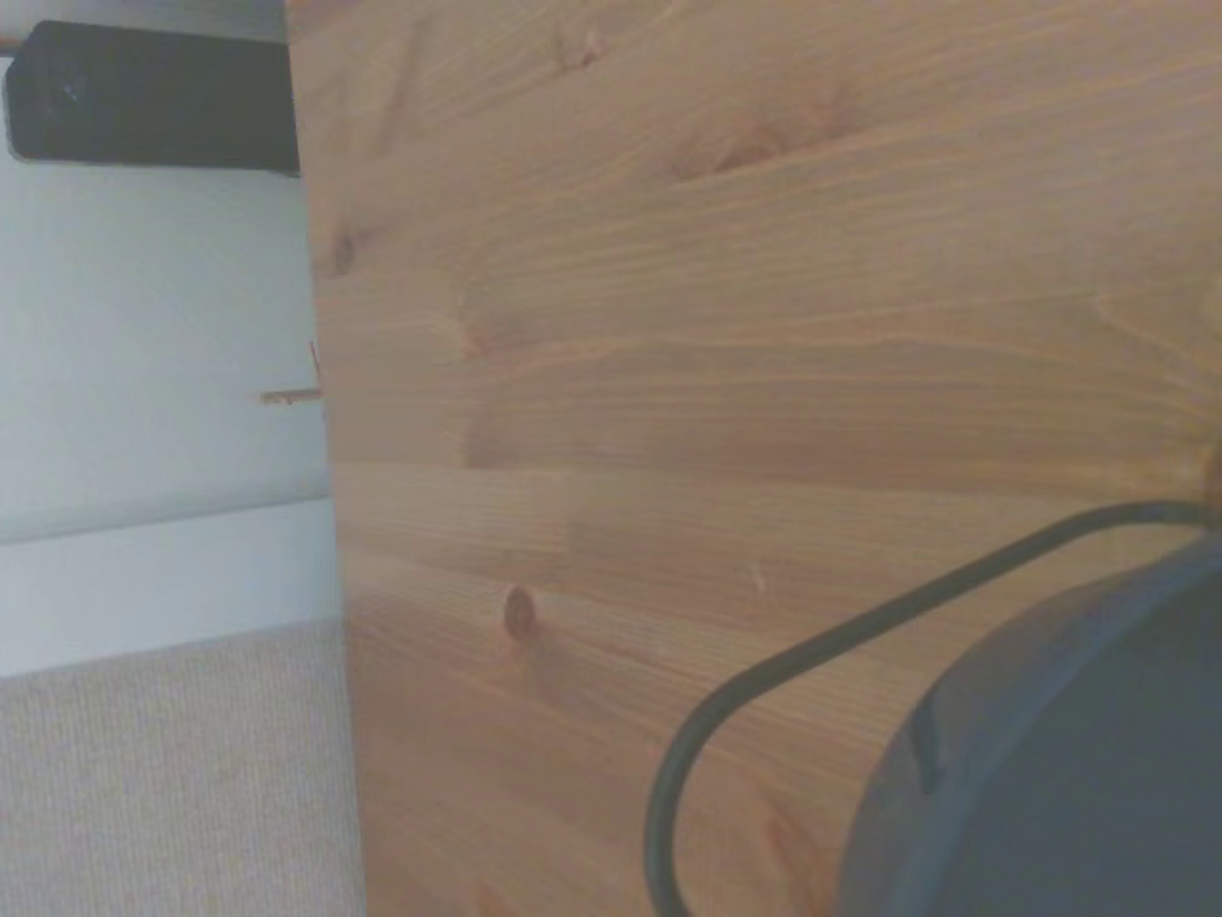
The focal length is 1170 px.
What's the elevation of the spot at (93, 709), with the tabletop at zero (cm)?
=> 11.8 centimetres.
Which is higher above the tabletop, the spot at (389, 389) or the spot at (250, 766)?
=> The spot at (250, 766).
